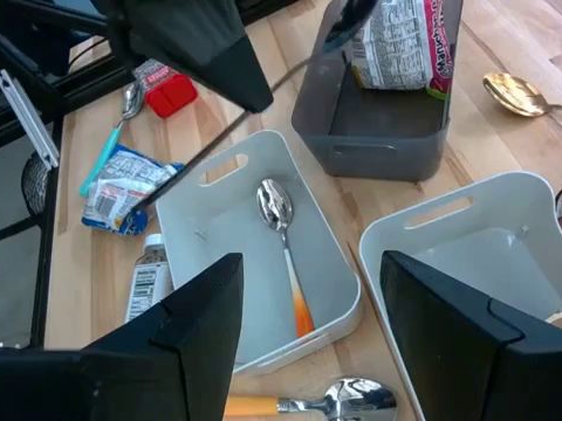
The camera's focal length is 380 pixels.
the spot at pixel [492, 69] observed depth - 16.0 inches
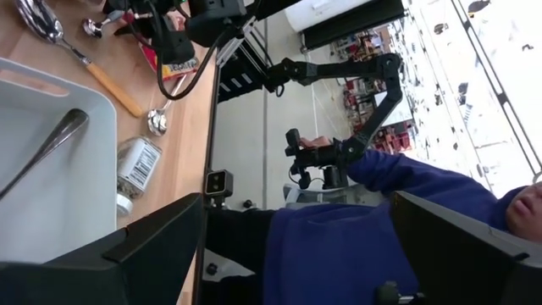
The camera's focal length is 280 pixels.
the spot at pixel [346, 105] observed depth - 212.3 inches
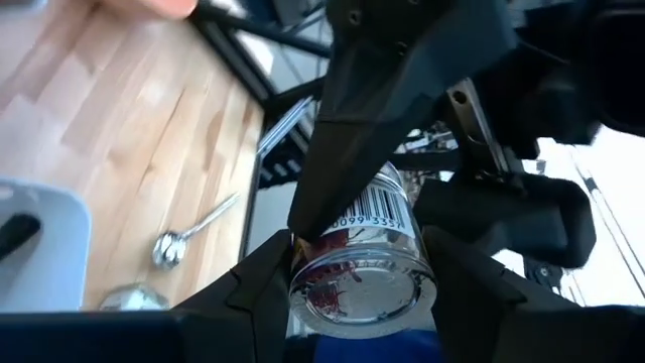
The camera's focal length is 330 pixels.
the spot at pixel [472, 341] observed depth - 2.8 inches
